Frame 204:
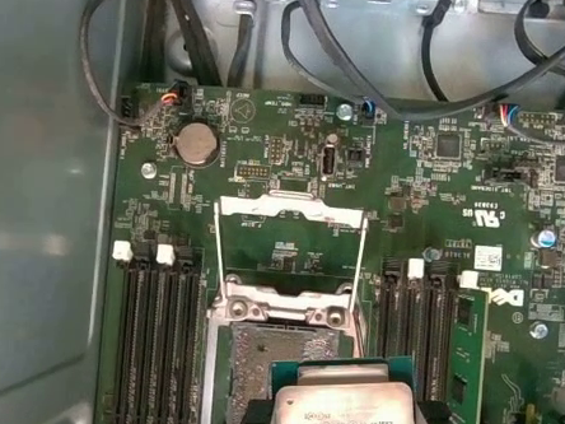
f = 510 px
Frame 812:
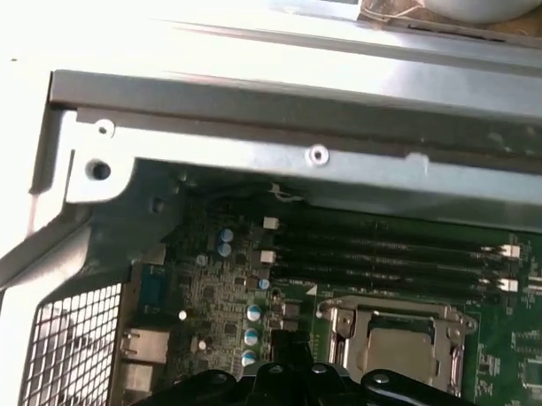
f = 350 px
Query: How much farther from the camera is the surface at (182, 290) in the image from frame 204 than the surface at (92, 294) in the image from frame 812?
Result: 9.2 centimeters
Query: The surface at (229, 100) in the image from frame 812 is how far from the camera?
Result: About 8.1 centimeters
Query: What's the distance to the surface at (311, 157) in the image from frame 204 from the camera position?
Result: About 24.8 centimeters
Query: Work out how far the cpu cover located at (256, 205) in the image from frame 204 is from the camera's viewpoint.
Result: About 24.8 centimeters
